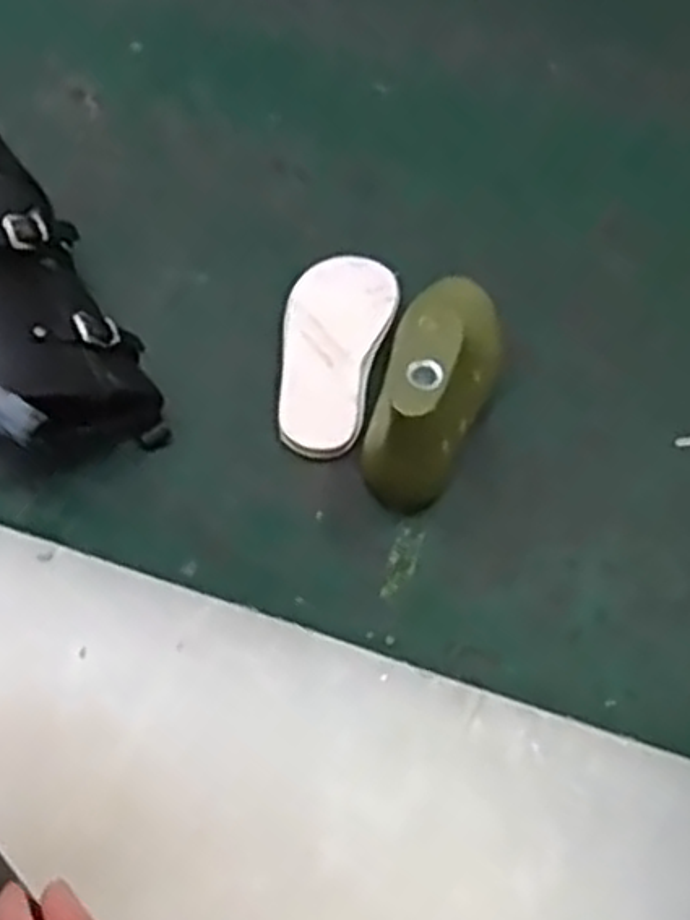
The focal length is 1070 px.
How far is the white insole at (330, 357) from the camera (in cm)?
57.0
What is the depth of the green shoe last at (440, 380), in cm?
52.2
